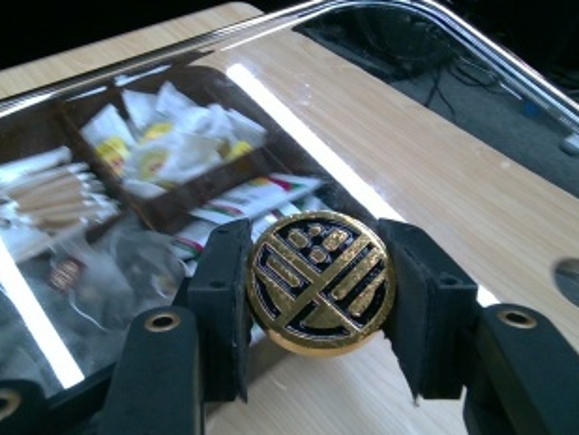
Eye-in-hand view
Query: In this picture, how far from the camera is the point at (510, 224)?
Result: About 13.7 in
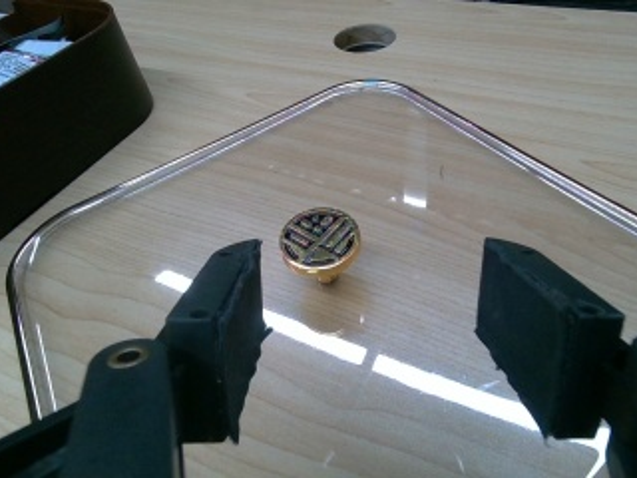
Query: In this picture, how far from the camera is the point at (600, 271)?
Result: About 7.0 in
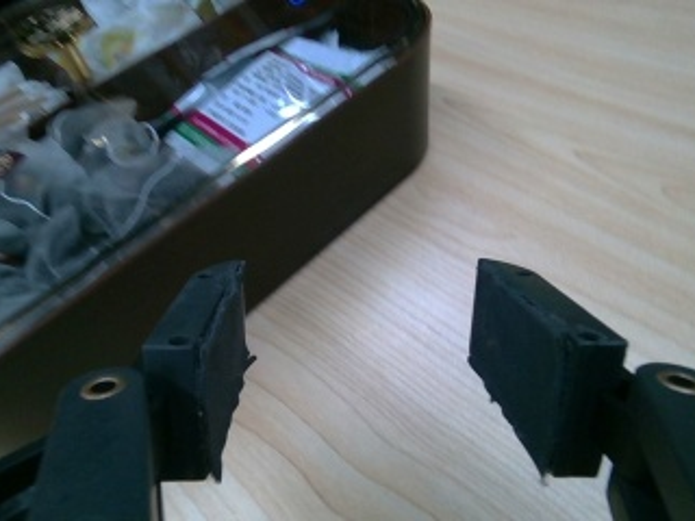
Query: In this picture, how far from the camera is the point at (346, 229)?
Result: About 8.4 in
